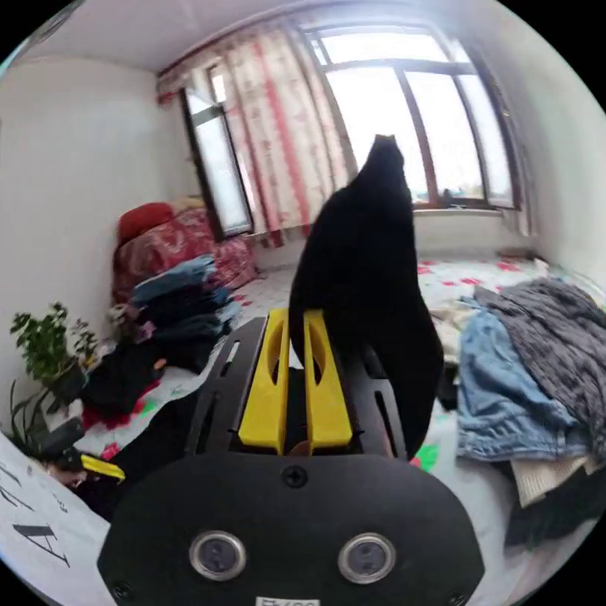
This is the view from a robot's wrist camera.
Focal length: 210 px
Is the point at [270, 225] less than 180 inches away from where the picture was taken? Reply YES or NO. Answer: YES.
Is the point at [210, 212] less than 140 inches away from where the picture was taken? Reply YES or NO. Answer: YES.
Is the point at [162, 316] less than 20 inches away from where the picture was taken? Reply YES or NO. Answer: NO.
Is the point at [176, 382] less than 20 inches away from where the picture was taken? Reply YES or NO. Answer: NO.
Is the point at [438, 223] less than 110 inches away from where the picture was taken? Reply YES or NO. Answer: YES.
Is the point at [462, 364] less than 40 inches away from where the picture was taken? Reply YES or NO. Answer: YES.
